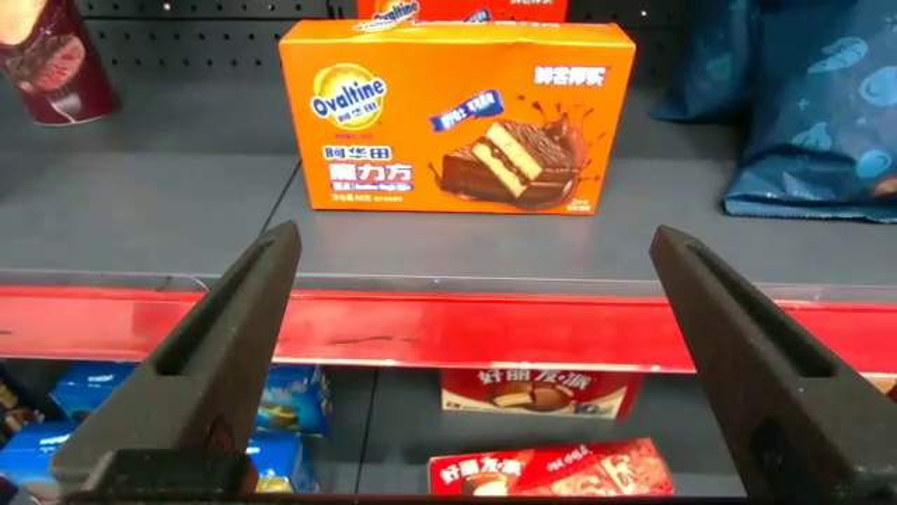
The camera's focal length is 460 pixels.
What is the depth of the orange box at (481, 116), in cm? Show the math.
Actual size ≈ 17.0 cm
Edges: (292, 113), (617, 119)
Apparent size = √((617 − 292)² + (119 − 113)²) = 325 px
Distance from the camera = focal length × actual size / apparent size = 460 × 17.0 / 325 = 24.1 cm
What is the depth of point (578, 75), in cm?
22.4
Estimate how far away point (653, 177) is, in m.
0.31
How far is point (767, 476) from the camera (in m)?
0.08
